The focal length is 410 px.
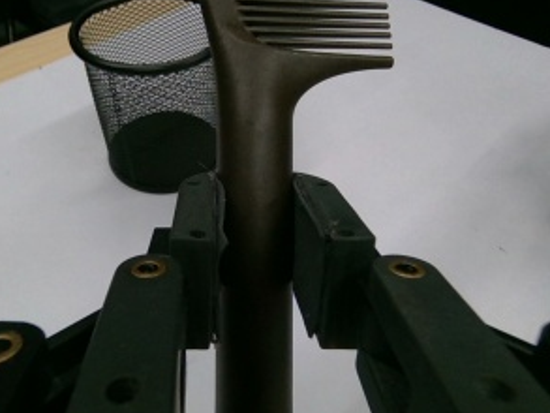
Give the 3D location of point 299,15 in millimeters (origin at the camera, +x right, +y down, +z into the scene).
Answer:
(5, -43, 93)

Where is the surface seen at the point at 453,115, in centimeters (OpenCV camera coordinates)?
(14.8, -7.6, 36.0)

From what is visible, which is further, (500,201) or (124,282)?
(500,201)

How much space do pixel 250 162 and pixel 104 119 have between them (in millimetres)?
185

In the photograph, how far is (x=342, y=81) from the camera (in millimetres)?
378

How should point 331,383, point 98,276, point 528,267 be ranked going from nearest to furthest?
point 331,383, point 98,276, point 528,267

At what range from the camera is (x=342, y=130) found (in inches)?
13.12

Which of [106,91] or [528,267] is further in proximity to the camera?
[528,267]

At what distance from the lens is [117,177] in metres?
0.277

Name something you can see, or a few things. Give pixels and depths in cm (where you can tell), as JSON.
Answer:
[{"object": "dark brown comb", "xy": [256, 160], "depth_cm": 8.7}, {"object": "black mesh cup", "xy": [149, 100]}]

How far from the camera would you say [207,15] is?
0.089 meters

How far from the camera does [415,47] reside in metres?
0.429

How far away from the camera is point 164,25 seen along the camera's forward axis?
0.848 feet

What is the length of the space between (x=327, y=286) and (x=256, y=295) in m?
0.018

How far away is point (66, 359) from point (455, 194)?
28.9 cm

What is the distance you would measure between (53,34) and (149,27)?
0.247 m

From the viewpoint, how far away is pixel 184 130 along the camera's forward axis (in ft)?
0.794

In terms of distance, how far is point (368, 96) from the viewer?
36.6 centimetres
